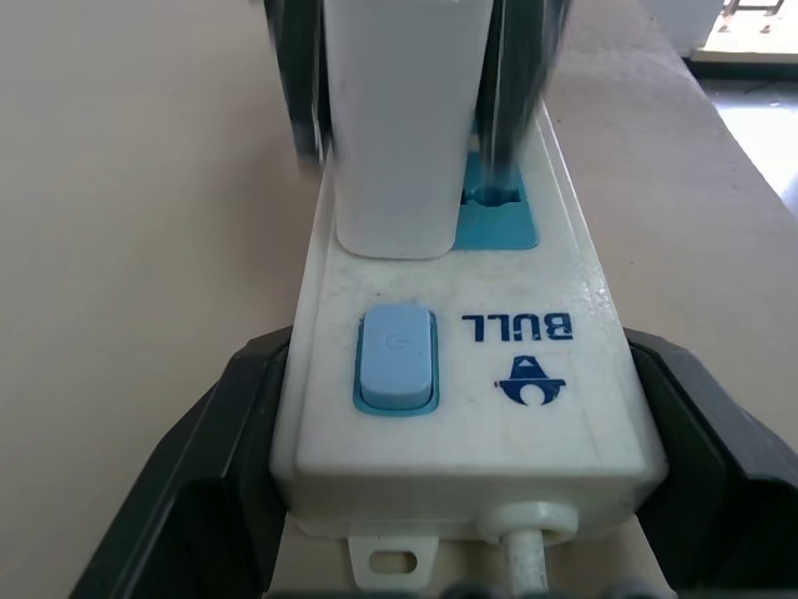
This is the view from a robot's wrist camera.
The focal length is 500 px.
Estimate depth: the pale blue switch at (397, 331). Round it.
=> 0.08 meters.
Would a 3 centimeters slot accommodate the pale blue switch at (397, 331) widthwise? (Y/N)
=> Y.
